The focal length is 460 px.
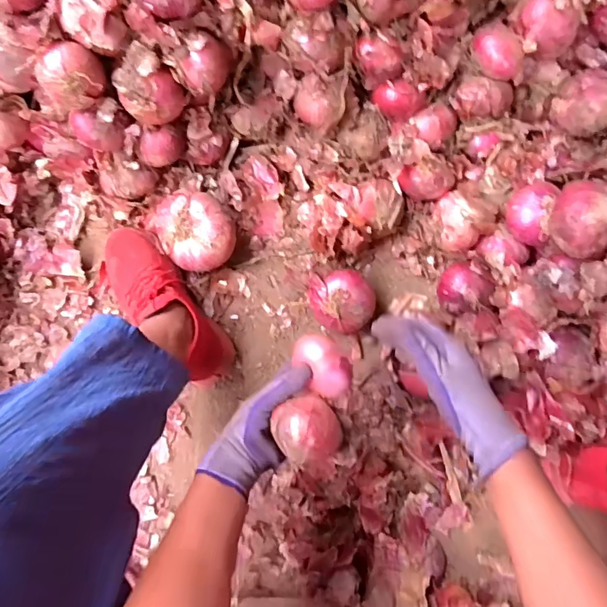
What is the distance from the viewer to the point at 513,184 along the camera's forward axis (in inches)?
22.81

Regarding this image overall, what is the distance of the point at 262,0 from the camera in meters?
0.51

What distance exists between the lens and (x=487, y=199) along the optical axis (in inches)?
24.14

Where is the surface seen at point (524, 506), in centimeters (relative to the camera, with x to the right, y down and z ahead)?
(17.0, 15.2, 36.5)

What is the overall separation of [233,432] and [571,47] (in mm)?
638

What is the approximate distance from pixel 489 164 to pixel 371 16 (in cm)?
25.3

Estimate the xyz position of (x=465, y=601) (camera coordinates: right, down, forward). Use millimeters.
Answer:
(208, 373, 622)

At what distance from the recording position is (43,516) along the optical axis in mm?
331

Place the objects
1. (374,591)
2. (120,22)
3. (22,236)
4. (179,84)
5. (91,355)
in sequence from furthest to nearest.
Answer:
(22,236) → (374,591) → (179,84) → (120,22) → (91,355)

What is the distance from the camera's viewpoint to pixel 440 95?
601 millimetres

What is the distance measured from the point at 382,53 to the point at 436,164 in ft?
0.53

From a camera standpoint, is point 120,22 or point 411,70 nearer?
point 120,22

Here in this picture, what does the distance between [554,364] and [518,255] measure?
14.4 centimetres

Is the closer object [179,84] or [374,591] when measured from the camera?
[179,84]

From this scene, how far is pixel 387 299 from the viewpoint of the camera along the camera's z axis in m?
0.67

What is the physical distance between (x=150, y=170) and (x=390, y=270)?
0.37 metres

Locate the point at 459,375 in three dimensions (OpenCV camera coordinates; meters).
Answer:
(0.140, 0.061, 0.415)

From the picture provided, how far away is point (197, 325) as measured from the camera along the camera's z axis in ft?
1.96

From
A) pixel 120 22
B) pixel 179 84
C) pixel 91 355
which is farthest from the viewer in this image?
pixel 179 84

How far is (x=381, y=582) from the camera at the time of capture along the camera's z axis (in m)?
0.62

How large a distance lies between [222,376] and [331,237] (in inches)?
9.71

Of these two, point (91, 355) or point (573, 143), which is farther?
point (573, 143)

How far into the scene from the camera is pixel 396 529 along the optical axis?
0.64 m
